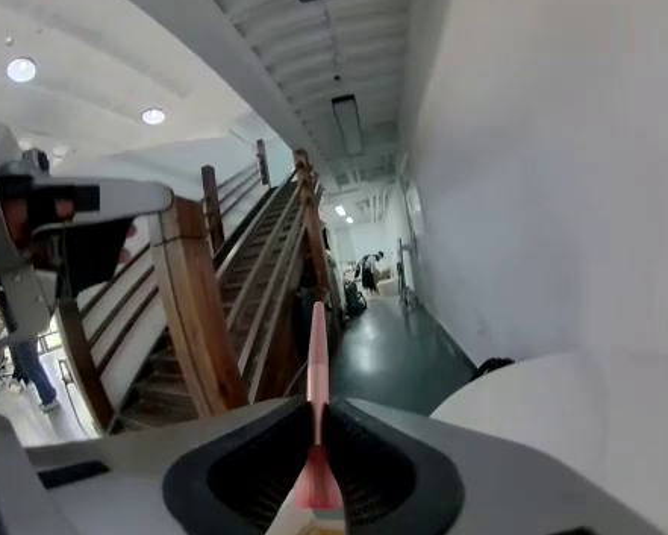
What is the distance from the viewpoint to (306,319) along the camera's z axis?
6.935ft

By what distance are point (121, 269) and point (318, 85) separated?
2556 millimetres

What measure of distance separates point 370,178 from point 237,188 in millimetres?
2443

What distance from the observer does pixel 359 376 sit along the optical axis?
1924 mm

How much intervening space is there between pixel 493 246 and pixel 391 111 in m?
2.284

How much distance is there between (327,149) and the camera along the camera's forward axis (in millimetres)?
3337

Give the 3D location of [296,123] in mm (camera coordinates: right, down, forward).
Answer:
(-387, -1562, 2272)

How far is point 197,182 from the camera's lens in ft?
10.002

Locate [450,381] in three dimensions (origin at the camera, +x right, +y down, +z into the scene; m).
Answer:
(0.908, 0.850, 1.536)

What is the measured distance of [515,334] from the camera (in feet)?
2.932

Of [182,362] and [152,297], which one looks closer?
[182,362]

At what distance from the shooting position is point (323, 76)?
177.4cm

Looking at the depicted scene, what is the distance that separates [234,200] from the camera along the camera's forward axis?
12.734 ft

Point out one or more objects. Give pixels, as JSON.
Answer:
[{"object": "small paintbrush", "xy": [317, 364]}]

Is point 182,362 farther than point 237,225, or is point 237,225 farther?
point 237,225

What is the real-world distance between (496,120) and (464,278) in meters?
1.107

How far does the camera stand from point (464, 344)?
1.682 metres
